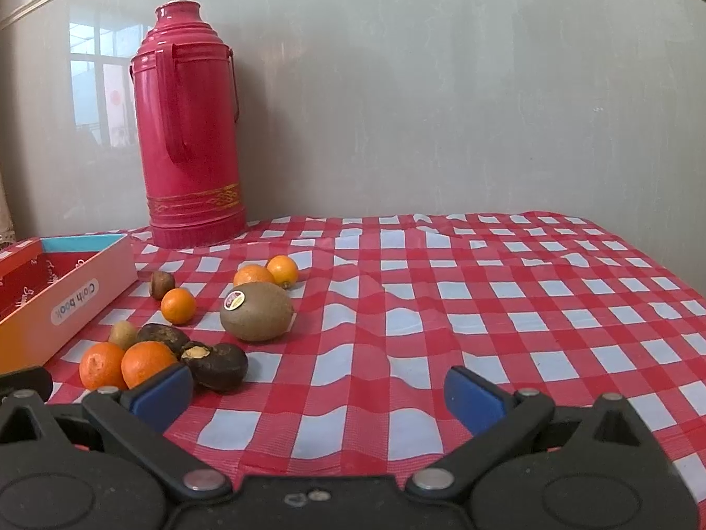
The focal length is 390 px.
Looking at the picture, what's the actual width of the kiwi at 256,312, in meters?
~0.055 meters
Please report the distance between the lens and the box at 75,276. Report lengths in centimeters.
~31.4 centimeters
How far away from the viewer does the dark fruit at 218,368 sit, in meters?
~0.233 meters
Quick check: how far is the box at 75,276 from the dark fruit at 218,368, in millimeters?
~192 millimeters
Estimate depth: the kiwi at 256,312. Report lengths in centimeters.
~28.0 centimeters
